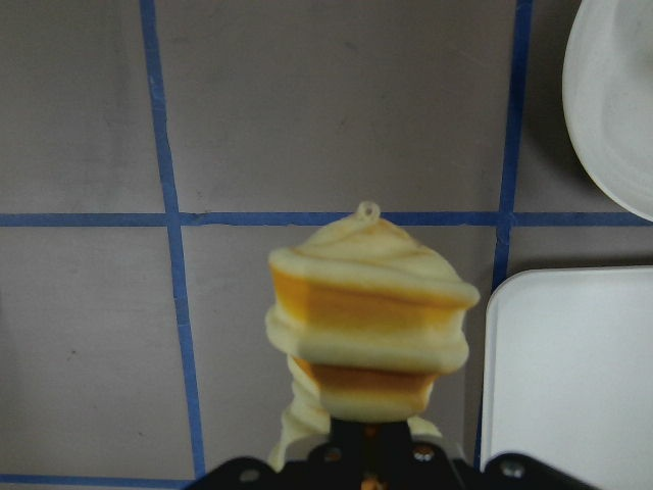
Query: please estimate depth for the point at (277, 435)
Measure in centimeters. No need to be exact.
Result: approx. 39 cm
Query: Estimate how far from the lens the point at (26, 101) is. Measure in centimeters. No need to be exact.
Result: approx. 32 cm
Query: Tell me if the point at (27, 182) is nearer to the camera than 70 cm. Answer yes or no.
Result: yes
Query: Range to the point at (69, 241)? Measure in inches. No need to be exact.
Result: approx. 14 in
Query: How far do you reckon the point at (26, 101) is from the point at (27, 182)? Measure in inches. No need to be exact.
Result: approx. 2 in
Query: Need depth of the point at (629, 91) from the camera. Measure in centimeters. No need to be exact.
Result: approx. 30 cm
